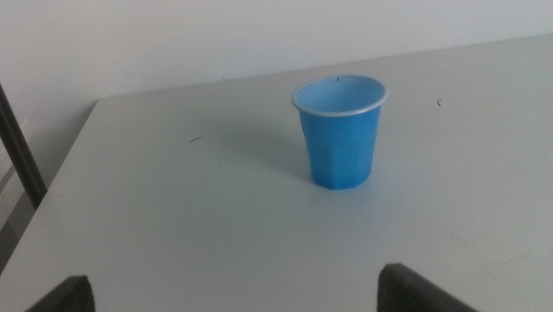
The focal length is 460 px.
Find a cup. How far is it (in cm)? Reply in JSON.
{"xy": [338, 102], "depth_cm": 39.3}
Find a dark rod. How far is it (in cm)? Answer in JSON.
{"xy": [24, 157], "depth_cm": 43.5}
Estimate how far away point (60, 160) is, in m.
0.703
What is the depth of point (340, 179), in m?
0.384
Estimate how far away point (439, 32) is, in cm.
59.8
